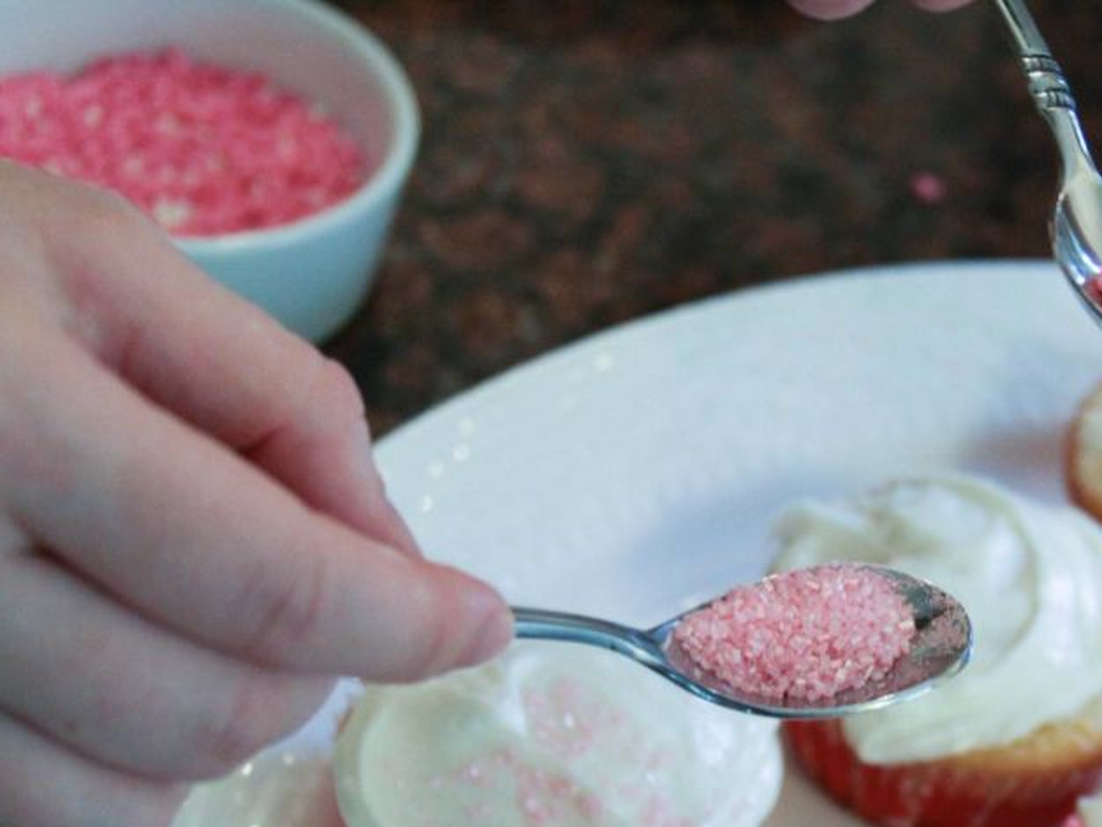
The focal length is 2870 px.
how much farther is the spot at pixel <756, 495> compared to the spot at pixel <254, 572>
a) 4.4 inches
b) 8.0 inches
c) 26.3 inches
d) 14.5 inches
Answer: b) 8.0 inches
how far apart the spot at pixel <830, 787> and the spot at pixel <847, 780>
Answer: 0.3 inches
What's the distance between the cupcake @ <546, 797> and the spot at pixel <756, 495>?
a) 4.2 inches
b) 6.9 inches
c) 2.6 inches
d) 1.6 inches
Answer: a) 4.2 inches
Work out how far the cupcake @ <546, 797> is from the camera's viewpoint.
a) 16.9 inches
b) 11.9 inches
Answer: a) 16.9 inches
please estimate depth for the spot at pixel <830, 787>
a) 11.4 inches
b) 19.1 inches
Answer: b) 19.1 inches
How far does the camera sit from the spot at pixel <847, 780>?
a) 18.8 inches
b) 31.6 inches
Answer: a) 18.8 inches
